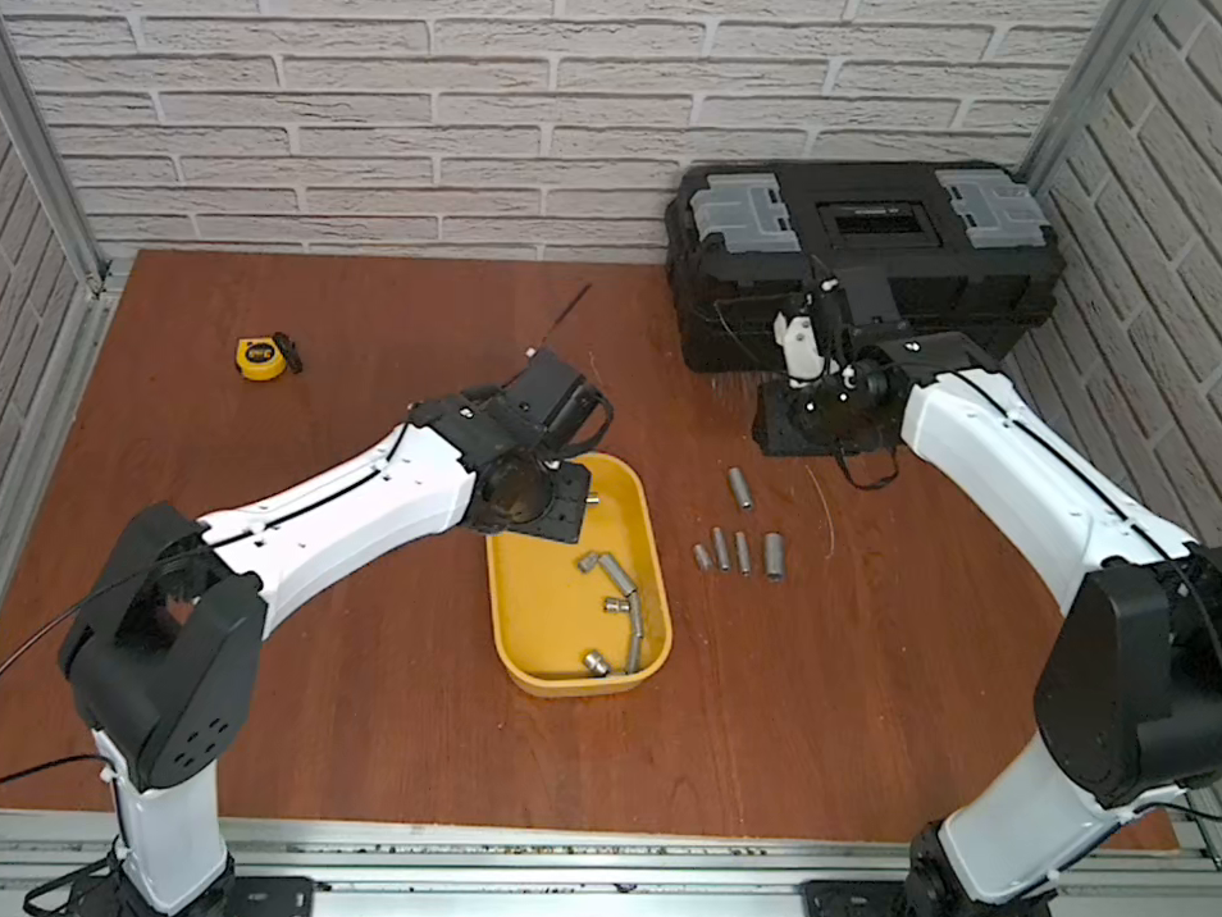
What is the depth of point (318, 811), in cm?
81.6
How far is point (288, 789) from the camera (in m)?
0.828
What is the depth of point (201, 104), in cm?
107.9
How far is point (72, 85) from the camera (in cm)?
104.8
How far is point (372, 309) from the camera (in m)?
1.185
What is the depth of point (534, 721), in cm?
86.6
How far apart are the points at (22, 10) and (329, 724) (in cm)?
79.9
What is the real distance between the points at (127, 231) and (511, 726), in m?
0.805
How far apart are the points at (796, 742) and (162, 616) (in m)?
0.610
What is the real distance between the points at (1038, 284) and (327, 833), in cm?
95.9
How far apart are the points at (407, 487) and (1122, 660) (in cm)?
38.7
